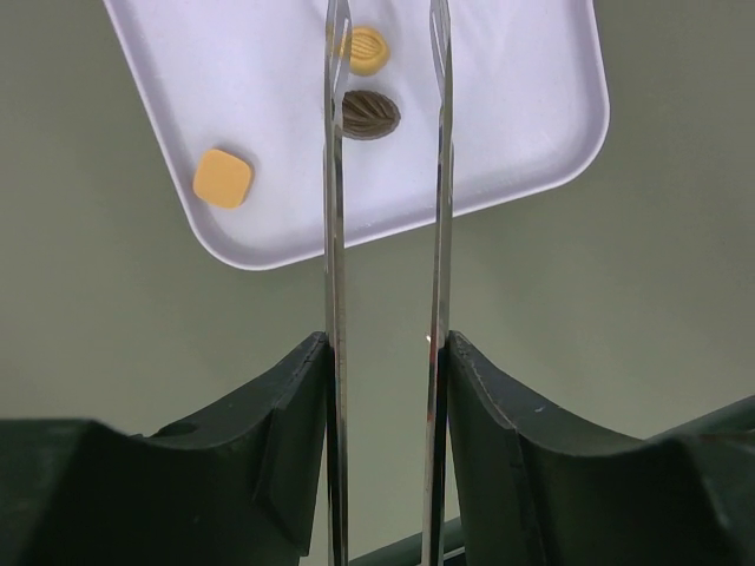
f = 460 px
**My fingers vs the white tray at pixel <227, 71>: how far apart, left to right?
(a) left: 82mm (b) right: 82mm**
(a)

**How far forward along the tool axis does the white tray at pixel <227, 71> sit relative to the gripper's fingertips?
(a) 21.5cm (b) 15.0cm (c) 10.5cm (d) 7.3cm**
(b)

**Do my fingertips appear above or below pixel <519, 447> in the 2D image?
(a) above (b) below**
(a)

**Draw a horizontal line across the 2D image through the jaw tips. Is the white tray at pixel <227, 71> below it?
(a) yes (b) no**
(b)

